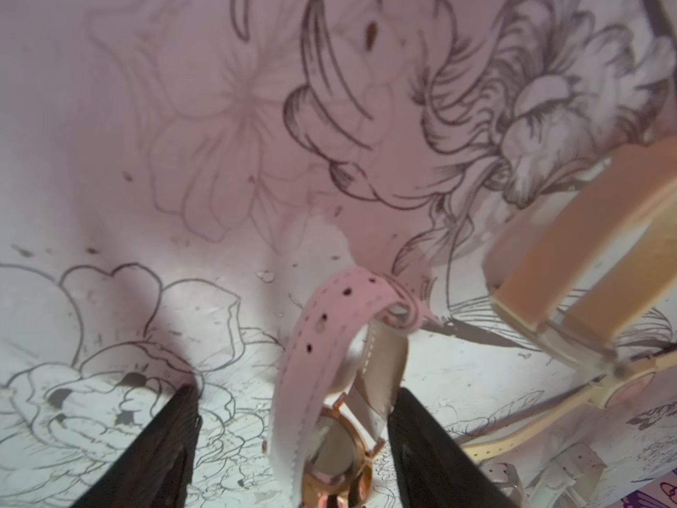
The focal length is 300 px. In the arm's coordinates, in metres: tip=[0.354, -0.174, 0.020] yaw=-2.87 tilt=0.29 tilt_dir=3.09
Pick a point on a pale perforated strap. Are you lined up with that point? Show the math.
Pale perforated strap: pixel (650, 179)
Where the gripper would land: (289, 376)
Error right in the image ≈ 0.088 m
Error up in the image ≈ 0.065 m
Image right, in the arm's axes = (cos(yaw), sin(yaw)) = (cos(-2.87), sin(-2.87)) = (-0.963, -0.268)
Image up, in the arm's axes = (-sin(yaw), cos(yaw)) = (0.268, -0.963)
Move = error right * image right + error up * image up = 0.088 * (-0.963, -0.268) + 0.065 * (0.268, -0.963) = (-0.067, -0.086) m
New position = tip + move = (0.354, -0.174) + (-0.067, -0.086) = (0.287, -0.260) m
Distance to move = sqrt((-0.067)^2 + (-0.086)^2) = 0.109 m
Lined up (within 0.02 m)? 0.109 >= 0.02, so no
